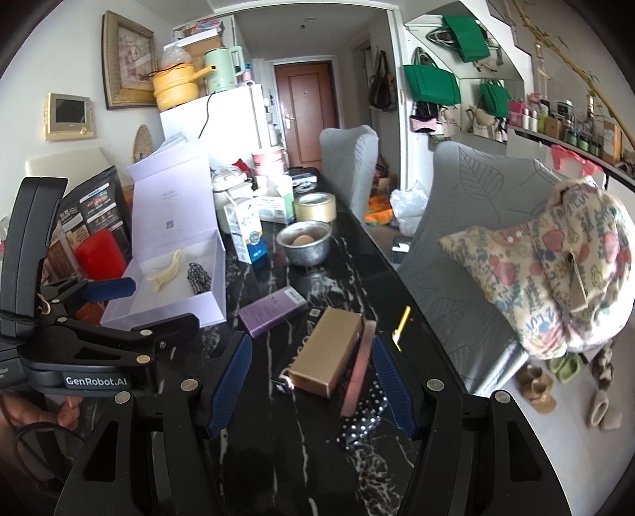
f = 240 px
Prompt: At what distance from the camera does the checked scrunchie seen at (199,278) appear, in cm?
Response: 41.4 centimeters

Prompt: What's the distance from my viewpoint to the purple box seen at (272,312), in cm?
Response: 33.3 centimeters

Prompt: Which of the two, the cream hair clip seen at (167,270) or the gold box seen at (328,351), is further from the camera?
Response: the cream hair clip

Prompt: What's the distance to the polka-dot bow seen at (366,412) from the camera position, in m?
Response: 0.192 meters

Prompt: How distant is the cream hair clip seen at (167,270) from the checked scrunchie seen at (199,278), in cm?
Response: 10.2 centimeters

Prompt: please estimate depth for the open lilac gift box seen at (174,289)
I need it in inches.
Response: 16.6 inches

